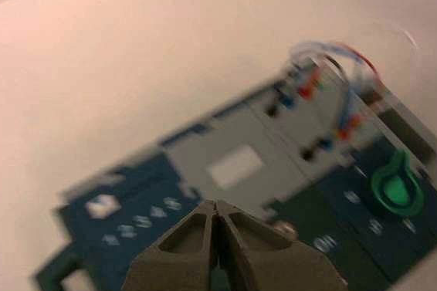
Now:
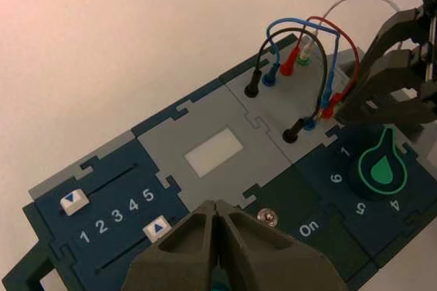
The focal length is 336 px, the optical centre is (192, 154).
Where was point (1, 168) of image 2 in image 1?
[29, 174]
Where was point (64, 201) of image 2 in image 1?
[92, 204]
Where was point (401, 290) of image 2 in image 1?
out of view
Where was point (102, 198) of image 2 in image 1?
[128, 205]
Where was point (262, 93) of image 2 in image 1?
[282, 114]
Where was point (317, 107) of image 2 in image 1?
[335, 129]
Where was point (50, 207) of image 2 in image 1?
[80, 210]
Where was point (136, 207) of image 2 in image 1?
[162, 215]
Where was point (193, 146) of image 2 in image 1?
[216, 160]
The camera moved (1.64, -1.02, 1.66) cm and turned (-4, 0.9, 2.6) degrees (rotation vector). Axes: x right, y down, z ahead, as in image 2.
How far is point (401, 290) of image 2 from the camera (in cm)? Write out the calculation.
Match in image 1: out of view, so can't triangulate
Depth ≈ 34.7 cm
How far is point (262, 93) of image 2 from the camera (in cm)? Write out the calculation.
Match in image 1: (282, 114)
Lens distortion: small
Corrected for the turn = (282, 114) rotated by (4, -0.9, -2.6) degrees = (275, 86)
Parallax in x = 275 − 262 = 13 px
Pixels from centre = 275 − 192 = 83 px
Depth = (focal length × move right − pixels from centre × move ahead) ÷ parallax = (336 × 1.64 − 83 × 1.66) ÷ 13 = (551.04 − 137.78) ÷ 13 = 413.26 ÷ 13 = 31.8 cm
